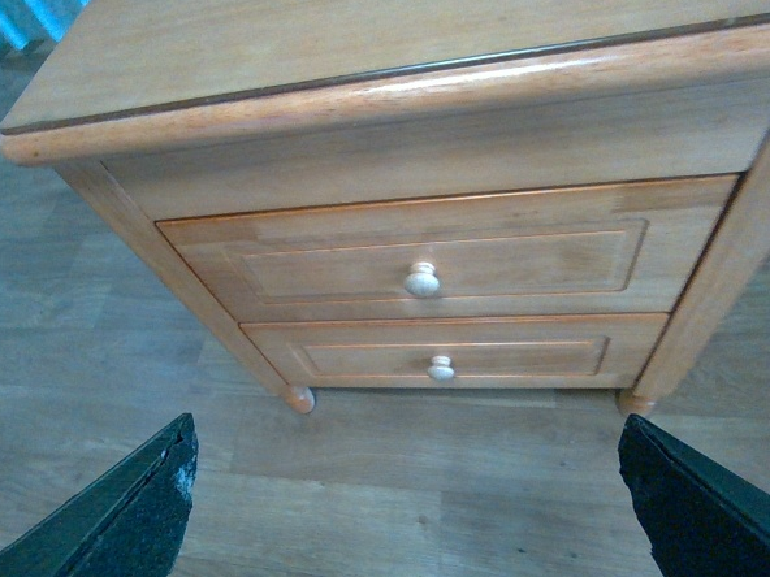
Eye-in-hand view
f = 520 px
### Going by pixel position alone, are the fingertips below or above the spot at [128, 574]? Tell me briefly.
The fingertips appear above the spot at [128, 574] in the picture.

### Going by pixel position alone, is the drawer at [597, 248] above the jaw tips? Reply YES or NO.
YES.

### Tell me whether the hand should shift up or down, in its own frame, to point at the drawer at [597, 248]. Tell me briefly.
Go down.

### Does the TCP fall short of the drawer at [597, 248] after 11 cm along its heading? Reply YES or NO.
YES

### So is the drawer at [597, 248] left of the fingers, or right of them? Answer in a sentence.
In this image, the drawer at [597, 248] sits on the gripper's right.

